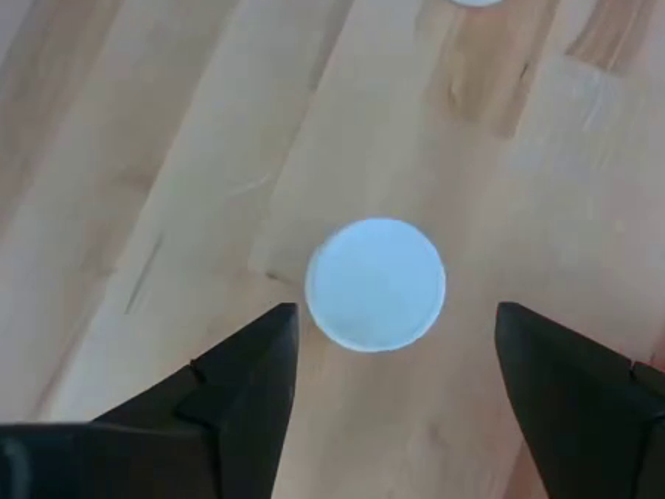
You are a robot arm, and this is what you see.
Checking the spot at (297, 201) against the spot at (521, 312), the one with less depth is the spot at (521, 312).
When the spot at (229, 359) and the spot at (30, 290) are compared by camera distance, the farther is the spot at (30, 290).
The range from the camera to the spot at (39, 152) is 0.20 m.
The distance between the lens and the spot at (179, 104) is 0.20 m.
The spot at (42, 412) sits 0.19 m from the camera.
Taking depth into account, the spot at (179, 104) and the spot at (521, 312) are 0.16 m apart.
